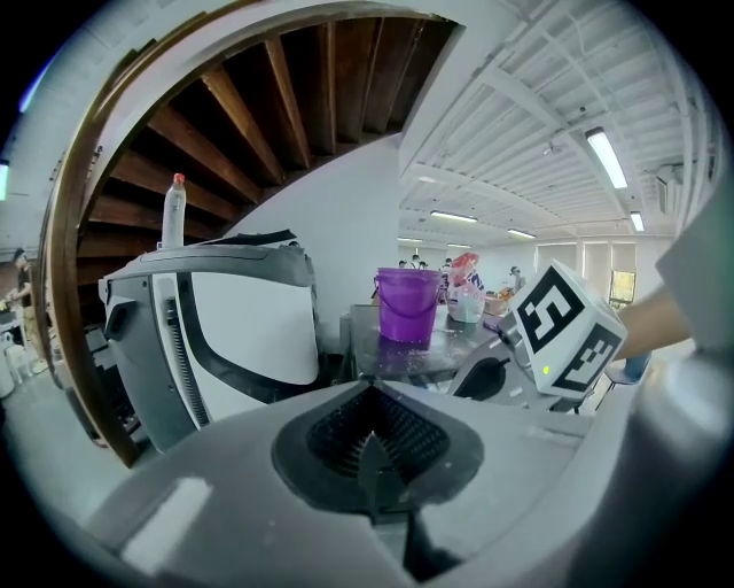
Am I right that the spot at (x=419, y=167) is closer to the camera than the spot at (x=332, y=310), or not? Yes or no? Answer: No
Looking at this photo, what's the depth of the spot at (x=479, y=182)? Answer: 2.25 m
Which object, the spot at (x=259, y=327) or the spot at (x=256, y=187), has more distance to the camera? Answer: The spot at (x=256, y=187)
please estimate depth for the spot at (x=312, y=223) Answer: 1.45 m
distance the spot at (x=256, y=187) and the spot at (x=379, y=358) Answer: 1.70 m
the spot at (x=379, y=358) further than 0.5 m from cam
Yes or no? Answer: No
Tell me the distance between the spot at (x=479, y=182) and the spot at (x=259, y=327). Answer: 3.41 m
